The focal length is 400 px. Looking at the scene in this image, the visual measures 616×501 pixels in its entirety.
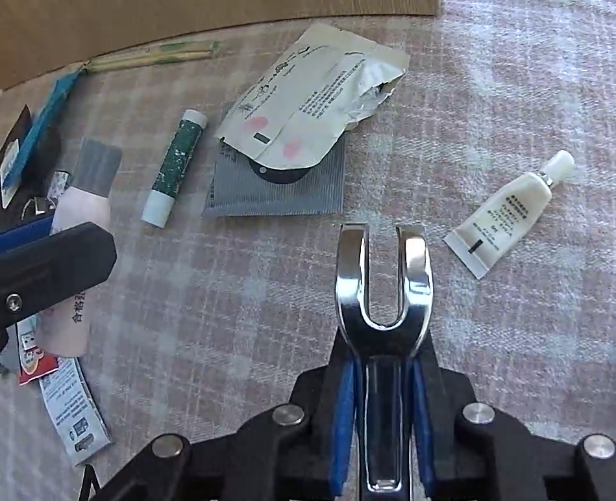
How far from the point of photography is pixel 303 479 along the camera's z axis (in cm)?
6.8

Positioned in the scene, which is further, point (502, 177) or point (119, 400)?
point (119, 400)

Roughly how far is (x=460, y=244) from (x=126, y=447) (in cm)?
23.3

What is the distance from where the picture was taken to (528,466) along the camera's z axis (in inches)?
2.23

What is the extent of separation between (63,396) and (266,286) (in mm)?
188

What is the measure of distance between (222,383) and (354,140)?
0.142 meters

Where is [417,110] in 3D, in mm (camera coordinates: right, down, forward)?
(54, -71, 188)

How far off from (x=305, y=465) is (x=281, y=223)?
0.467 feet

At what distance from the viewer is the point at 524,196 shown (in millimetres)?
154

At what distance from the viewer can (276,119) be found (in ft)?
0.633

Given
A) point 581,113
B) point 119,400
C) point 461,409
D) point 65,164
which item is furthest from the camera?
point 65,164

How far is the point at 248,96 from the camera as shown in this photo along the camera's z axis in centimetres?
20.6

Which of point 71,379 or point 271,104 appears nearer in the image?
point 271,104

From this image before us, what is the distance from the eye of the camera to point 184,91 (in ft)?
0.817

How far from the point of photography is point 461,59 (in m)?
0.183

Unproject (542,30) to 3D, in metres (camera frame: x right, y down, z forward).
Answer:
(0.126, -0.125, 0.170)

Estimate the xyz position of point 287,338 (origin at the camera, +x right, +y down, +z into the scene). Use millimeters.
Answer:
(-10, 42, 190)

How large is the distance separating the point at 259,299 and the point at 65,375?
0.172 metres

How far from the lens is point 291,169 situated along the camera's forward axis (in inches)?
7.71

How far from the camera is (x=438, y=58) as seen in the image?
0.619 ft

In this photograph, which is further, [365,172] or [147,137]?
[147,137]

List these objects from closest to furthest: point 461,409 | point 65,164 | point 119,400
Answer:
point 461,409 → point 119,400 → point 65,164

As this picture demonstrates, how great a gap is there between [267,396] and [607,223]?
18.3 cm
